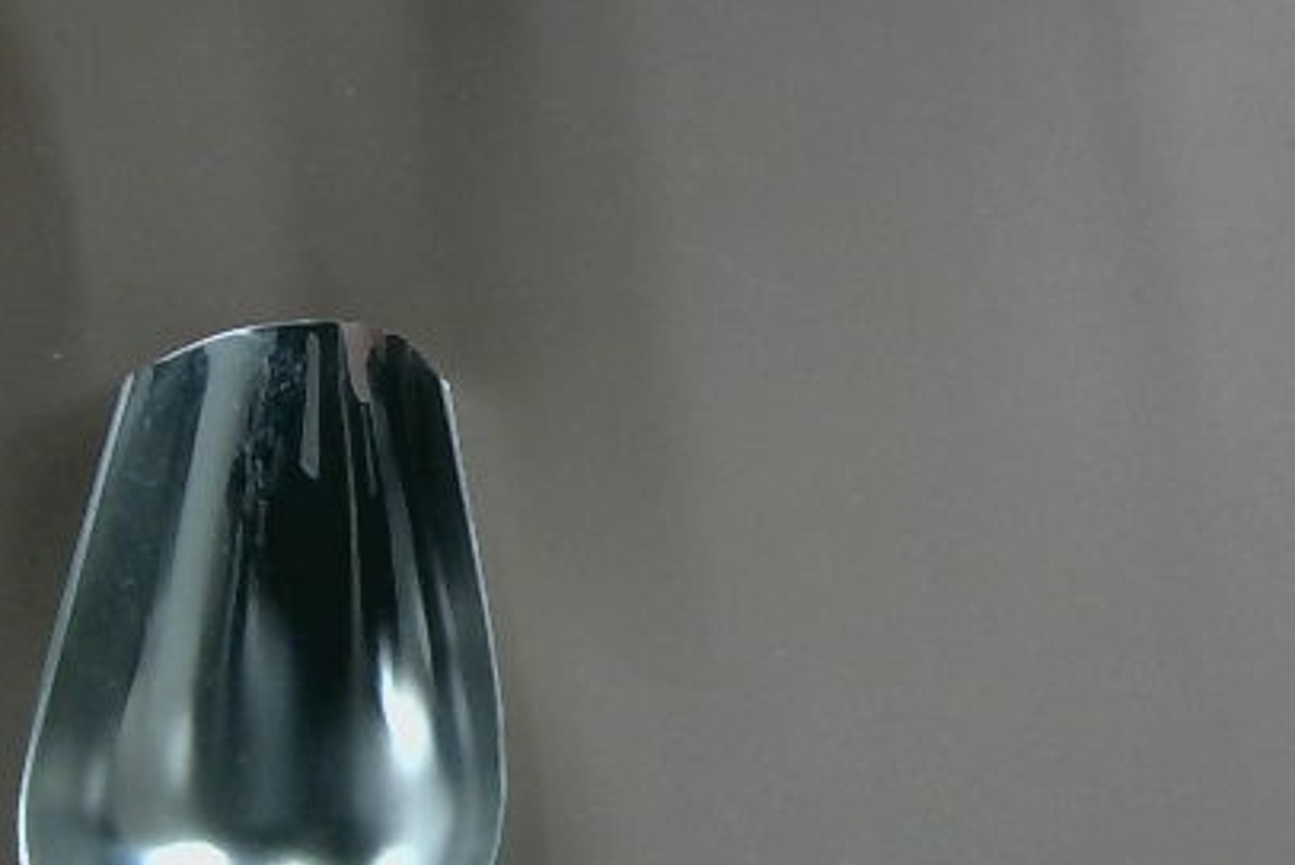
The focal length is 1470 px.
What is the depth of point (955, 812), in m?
0.342
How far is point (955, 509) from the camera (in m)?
0.343
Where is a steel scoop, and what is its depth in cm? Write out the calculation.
Location: (266, 758)
Opposite edges: (50, 659), (497, 749)
Span in the image = sqrt((497 - 50)**2 + (749 - 659)**2) = 456 px
Real span ~ 9.5 cm
Depth = focal length * real span / span in the image = 1470 * 9.5 / 456 = 30.6 cm
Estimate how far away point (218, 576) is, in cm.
31.5
